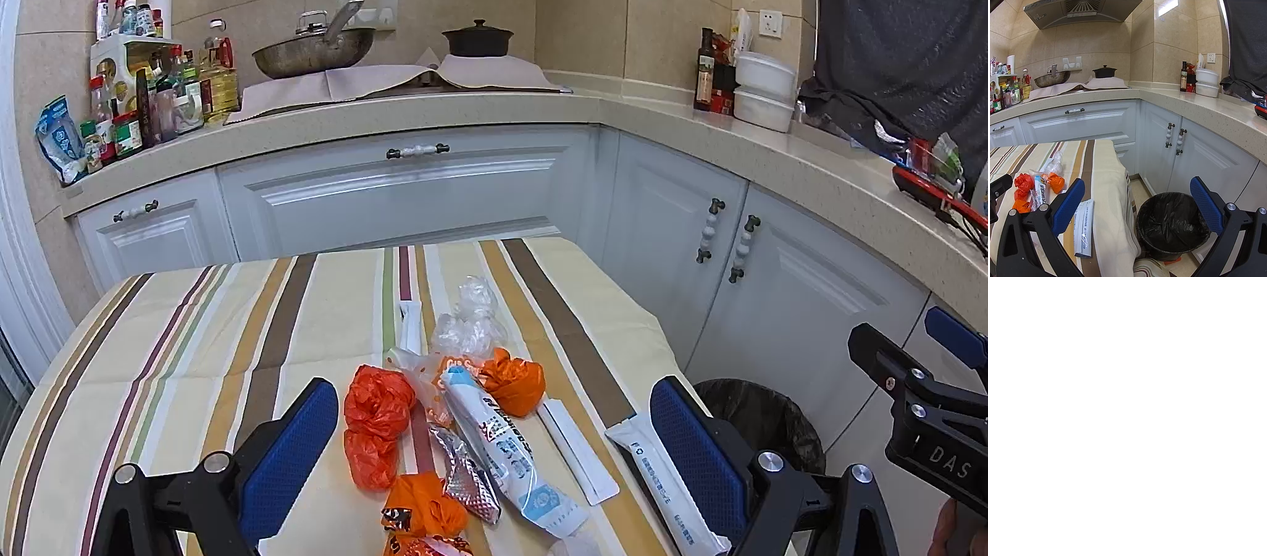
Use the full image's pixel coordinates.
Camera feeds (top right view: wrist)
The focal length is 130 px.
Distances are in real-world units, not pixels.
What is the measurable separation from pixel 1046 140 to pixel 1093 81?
19.95 inches

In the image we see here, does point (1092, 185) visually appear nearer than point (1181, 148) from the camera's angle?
Yes

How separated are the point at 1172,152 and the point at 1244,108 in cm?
54.7

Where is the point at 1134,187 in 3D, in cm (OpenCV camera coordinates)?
(5.0, 41.4, 105.6)

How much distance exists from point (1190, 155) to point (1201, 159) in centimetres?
6.0

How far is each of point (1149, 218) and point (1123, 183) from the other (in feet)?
0.882

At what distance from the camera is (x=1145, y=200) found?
0.928m

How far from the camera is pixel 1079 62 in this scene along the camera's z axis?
3.250 feet

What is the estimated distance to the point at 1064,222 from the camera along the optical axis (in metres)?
0.069

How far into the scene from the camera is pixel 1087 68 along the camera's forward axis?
1092mm

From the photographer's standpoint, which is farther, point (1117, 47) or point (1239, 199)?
point (1117, 47)

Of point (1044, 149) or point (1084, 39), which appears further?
point (1084, 39)

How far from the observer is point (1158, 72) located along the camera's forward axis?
837 mm

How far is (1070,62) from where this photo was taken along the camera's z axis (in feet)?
3.143

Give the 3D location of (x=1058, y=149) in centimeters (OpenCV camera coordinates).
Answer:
(-28.0, 3.9, 46.8)

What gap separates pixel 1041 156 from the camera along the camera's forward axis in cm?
41.4

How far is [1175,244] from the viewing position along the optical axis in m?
0.326
